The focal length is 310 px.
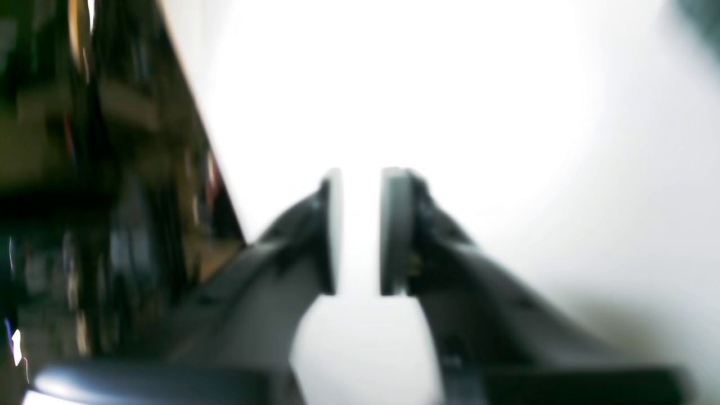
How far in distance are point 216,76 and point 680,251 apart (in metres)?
0.600

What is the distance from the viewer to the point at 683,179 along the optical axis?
5.78 inches

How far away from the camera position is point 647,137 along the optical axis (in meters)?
0.155

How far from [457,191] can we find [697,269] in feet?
0.440

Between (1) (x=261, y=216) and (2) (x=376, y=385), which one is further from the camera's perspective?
(1) (x=261, y=216)

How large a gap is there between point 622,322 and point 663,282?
0.031 m

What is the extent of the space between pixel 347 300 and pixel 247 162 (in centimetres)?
26.6

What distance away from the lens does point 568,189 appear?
0.182 meters

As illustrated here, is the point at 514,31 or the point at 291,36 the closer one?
the point at 514,31

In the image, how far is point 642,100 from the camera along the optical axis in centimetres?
15.5

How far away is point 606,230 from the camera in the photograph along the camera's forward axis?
170 millimetres

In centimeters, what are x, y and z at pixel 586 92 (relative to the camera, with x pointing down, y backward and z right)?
(-6.4, -17.2, 12.5)

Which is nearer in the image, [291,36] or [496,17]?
[496,17]

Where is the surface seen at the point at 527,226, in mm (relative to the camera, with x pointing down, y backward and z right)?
(14, -201, 106)

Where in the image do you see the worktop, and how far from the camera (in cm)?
(450,84), 23.2 cm

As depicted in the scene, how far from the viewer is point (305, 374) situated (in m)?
0.392

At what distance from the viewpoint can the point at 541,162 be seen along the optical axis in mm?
191

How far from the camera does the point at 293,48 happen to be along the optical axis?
38.0cm
